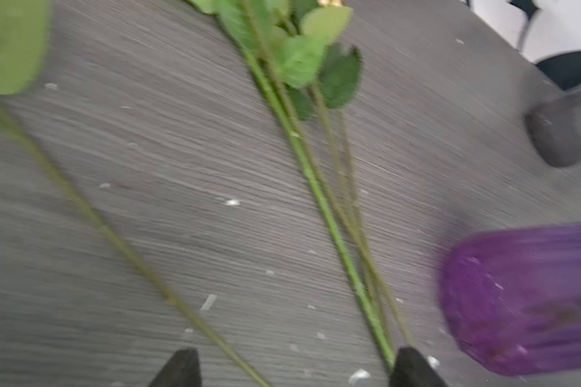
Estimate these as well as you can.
Prompt: Rotate this picture by 180°. Which side is the green rose stem at <149, 275> on relative to the thin stem at <274, 88>, right or left?
Response: right

Prompt: If the column index for the green rose stem at <149, 275> were accidentally copied from the thin stem at <274, 88>, would it be too small or too large, with columns numbered left to right?
Response: too large

Prompt: If a lamp at the camera lit two equally pale objects, which would get less light, the thin stem at <274, 88> or the green rose stem at <149, 275>?
Response: the thin stem

